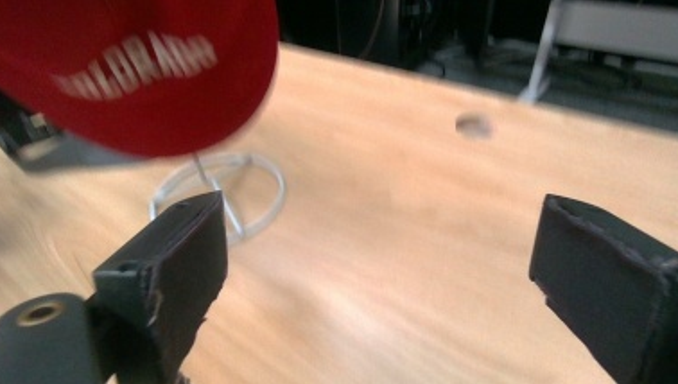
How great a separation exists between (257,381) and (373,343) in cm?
8.4

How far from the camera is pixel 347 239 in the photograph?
350 millimetres

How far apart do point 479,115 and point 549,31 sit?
50.51 inches

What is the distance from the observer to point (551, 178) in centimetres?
39.3

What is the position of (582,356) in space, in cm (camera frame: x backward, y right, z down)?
(-25.8, 16.3, 11.0)

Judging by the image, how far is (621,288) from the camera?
0.224 feet

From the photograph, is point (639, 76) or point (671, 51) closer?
point (671, 51)

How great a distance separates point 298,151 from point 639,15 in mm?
1490

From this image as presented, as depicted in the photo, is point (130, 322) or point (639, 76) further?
point (639, 76)

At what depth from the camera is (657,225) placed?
0.338 metres

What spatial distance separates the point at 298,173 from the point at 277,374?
0.721ft

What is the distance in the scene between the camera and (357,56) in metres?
1.825

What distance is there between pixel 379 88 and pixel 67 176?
1.358ft

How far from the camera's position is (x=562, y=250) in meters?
0.084

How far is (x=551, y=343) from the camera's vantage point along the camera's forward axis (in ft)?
0.870

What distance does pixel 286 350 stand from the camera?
27.5 centimetres

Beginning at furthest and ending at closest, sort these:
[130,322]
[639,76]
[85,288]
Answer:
1. [639,76]
2. [85,288]
3. [130,322]

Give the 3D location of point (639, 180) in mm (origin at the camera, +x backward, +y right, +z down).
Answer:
(-382, 297, -12)

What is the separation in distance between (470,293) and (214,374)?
0.197m

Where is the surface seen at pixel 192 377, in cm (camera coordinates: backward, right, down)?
(-26.5, -10.0, 12.7)

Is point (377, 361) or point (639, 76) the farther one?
point (639, 76)

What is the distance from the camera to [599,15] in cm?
139.4

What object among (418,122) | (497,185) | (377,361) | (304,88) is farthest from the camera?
(304,88)
